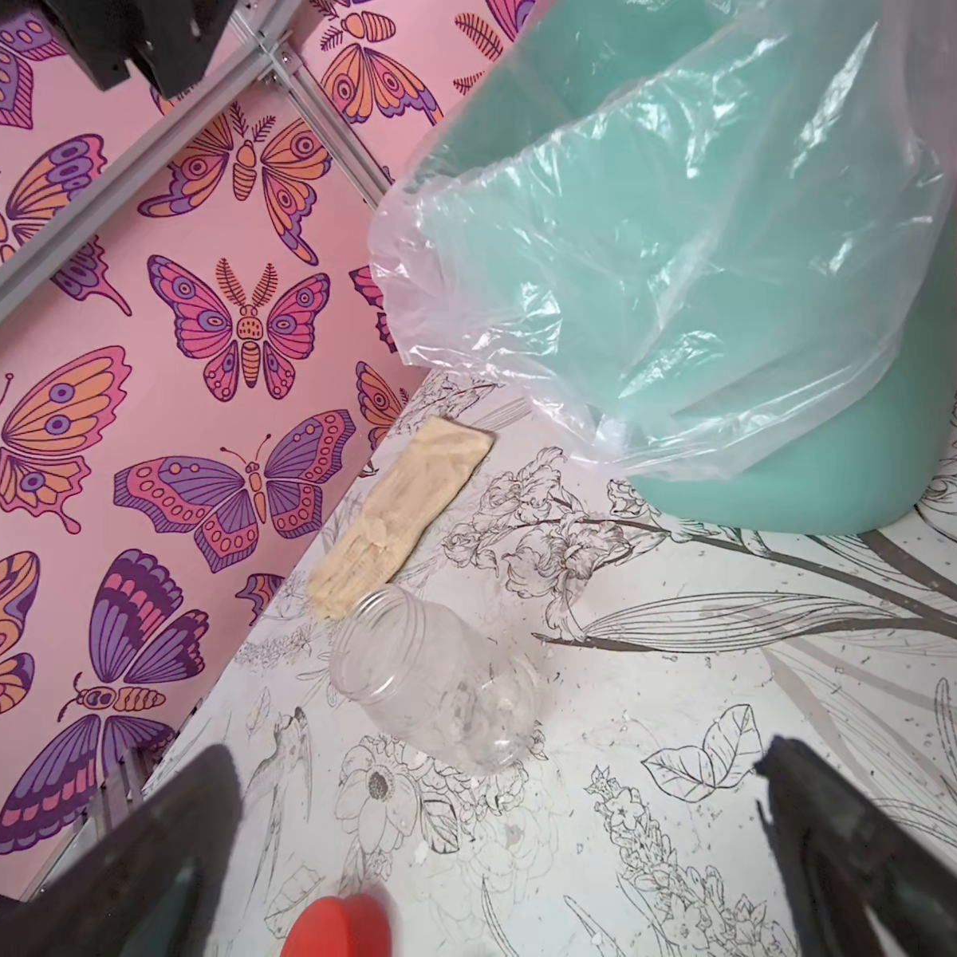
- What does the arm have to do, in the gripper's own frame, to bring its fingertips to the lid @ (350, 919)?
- 0.092 m to the left, 0.284 m down and 0.114 m forward
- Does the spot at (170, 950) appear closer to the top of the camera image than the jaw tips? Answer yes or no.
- no
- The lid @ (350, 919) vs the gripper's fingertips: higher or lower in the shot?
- lower
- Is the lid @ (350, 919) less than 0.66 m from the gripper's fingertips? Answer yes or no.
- yes
